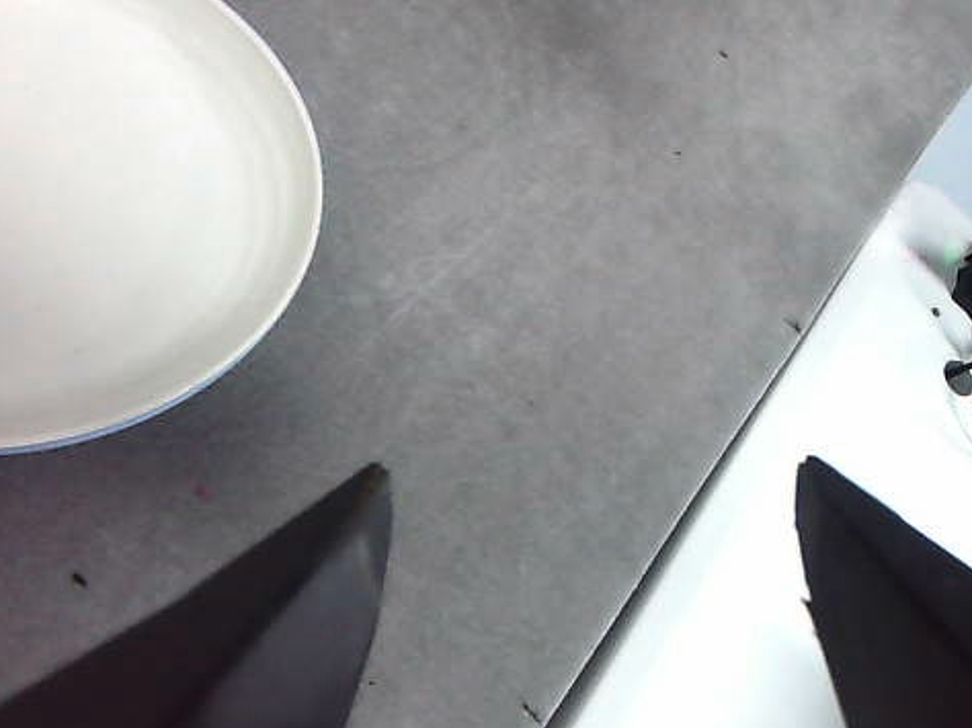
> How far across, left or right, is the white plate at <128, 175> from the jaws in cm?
Left: 17.3 cm.
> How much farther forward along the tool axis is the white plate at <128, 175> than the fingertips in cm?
~22.7 cm.
